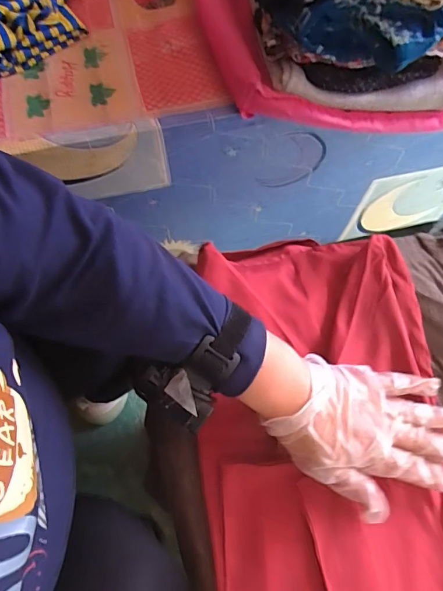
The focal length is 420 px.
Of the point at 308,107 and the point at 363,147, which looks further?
the point at 363,147

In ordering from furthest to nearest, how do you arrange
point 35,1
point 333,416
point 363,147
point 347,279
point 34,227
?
point 363,147 → point 35,1 → point 347,279 → point 333,416 → point 34,227

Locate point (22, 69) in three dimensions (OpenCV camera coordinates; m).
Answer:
(-0.262, -0.296, 0.537)

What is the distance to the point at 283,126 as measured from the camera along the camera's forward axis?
56.5 cm

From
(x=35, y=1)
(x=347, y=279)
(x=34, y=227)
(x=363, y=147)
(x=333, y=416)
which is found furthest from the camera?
(x=363, y=147)

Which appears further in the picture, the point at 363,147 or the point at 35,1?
the point at 363,147

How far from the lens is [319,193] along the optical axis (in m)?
0.723

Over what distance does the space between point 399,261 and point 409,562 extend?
0.306 metres

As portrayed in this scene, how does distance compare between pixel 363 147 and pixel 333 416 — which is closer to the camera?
pixel 333 416

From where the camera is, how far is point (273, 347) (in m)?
0.369

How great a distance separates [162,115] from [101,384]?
338mm

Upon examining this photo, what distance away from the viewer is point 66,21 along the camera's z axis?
0.548 meters

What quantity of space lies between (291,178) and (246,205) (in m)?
0.082

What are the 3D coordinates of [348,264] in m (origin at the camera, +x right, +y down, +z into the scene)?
(0.148, -0.036, 0.511)

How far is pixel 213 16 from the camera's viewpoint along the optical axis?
55.4 centimetres

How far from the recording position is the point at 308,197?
0.728 m

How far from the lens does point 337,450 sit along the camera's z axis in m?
0.360

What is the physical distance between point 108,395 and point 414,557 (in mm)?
515

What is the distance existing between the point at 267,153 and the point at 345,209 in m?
0.247

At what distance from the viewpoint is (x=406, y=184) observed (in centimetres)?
78.3

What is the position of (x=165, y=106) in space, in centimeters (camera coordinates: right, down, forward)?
(-7.4, -23.9, 53.1)

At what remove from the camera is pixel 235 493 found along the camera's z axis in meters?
0.401

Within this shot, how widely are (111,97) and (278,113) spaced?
0.210 m
